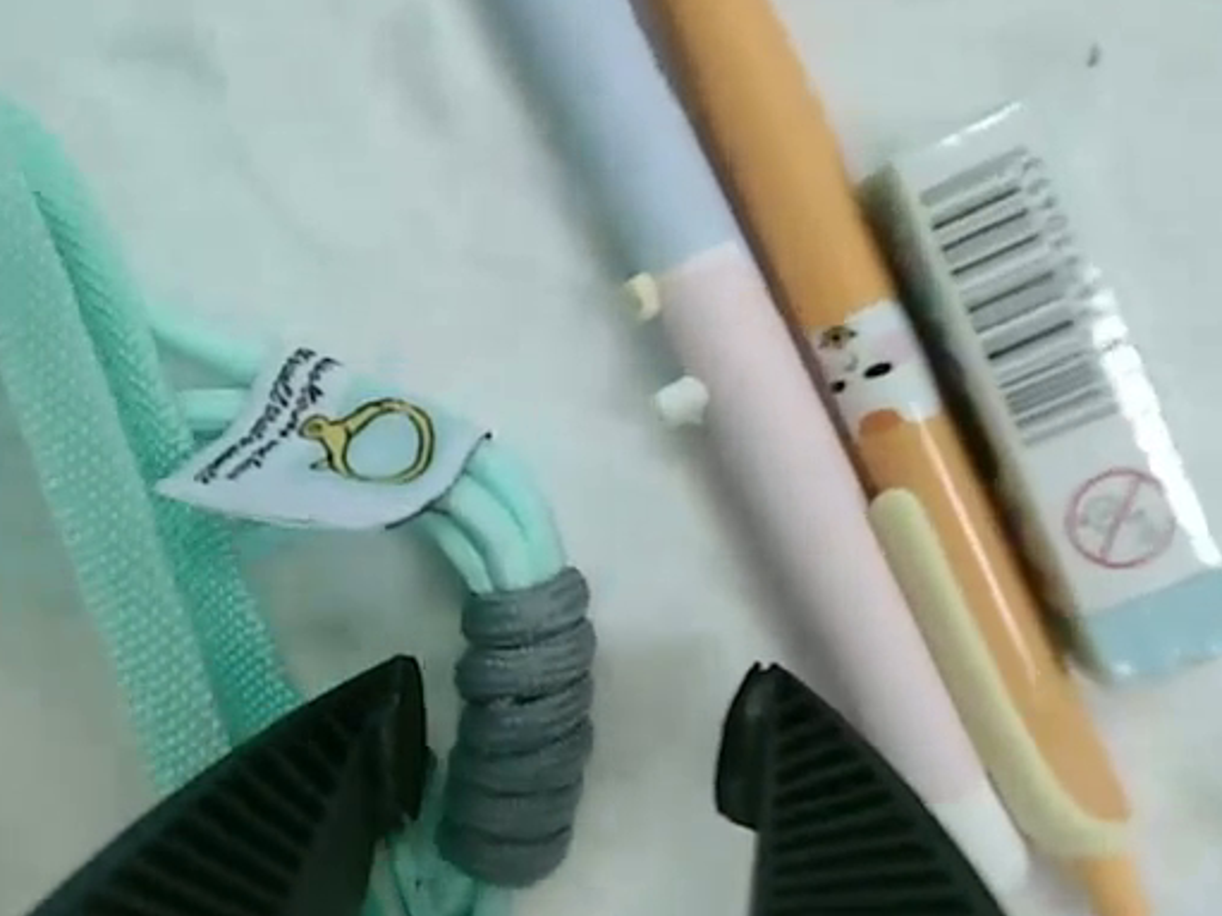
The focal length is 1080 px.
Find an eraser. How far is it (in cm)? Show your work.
Position in the image: (1048, 398)
Endpoints: (943, 137), (1173, 671)
Span in pixels = √((1173 − 943)² + (671 − 137)²) = 581 px
Actual span ≈ 6.3 cm
Distance = focal length × actual span ÷ span in pixels = 1080 × 6.3 ÷ 581 = 11.7 cm
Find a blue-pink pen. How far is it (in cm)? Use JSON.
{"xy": [656, 254], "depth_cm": 12.7}
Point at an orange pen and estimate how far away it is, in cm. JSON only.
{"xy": [821, 302], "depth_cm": 12.5}
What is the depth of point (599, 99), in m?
0.127
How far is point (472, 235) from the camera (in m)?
0.139
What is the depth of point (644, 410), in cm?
13.9
